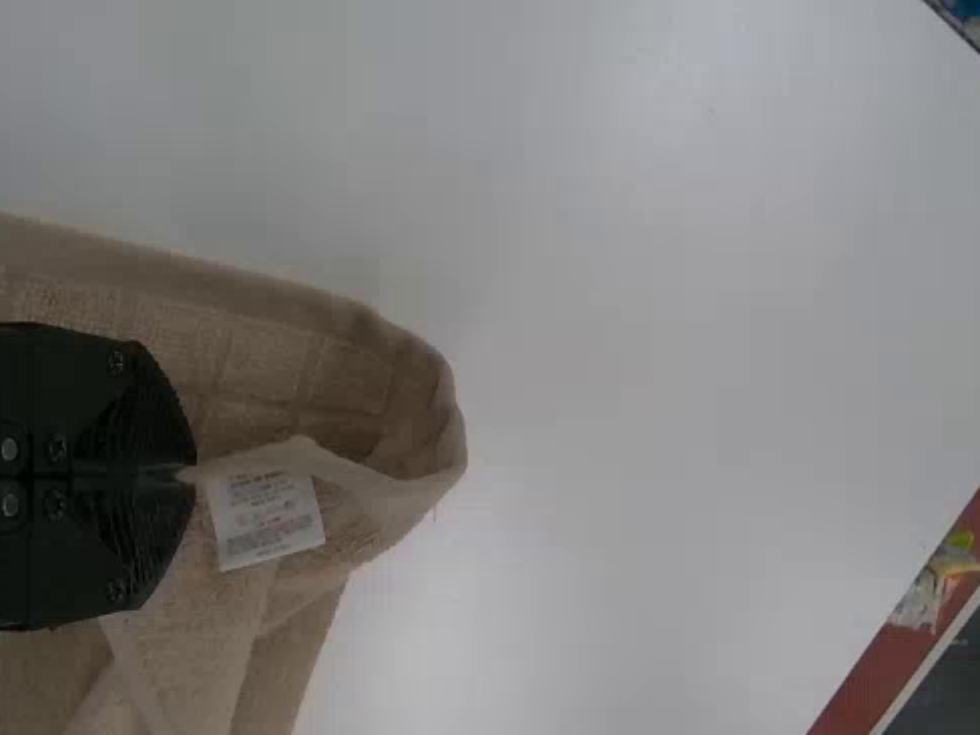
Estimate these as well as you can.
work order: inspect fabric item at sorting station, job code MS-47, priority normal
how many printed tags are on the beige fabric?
there's one printed tag on it.

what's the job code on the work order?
it's MS-47

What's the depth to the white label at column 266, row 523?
approximately 26.7 centimeters

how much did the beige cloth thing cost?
can't tell from the photo

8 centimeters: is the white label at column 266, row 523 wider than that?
no

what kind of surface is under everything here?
it's a smooth, plain whitish-grey surface.

